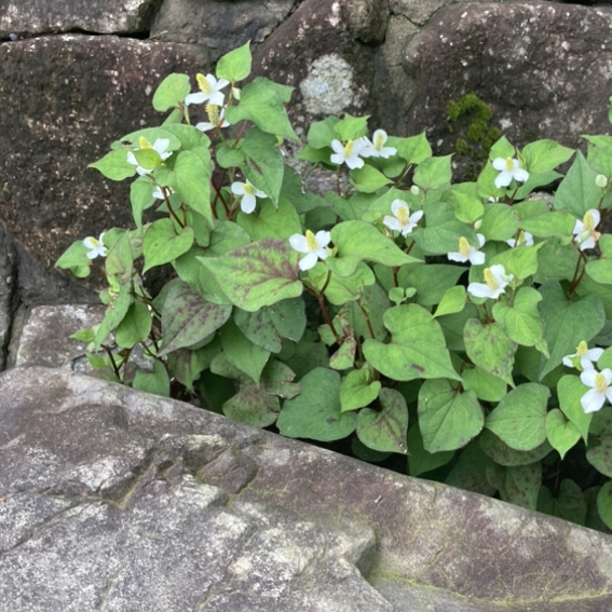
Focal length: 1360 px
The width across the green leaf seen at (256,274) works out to 4.7 centimeters.
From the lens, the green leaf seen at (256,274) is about 94.0 centimeters away.
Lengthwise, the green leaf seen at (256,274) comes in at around 6.6 centimeters.
